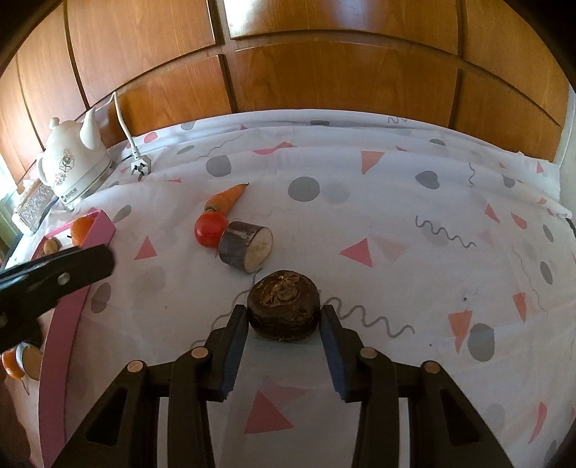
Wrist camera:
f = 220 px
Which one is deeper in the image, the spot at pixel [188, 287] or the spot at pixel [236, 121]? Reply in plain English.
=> The more distant is the spot at pixel [236, 121].
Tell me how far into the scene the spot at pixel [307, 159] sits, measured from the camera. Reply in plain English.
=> It's roughly 210mm from the lens.
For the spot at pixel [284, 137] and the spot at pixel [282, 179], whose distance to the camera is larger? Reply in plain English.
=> the spot at pixel [284, 137]
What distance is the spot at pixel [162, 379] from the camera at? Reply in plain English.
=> 61mm, roughly.
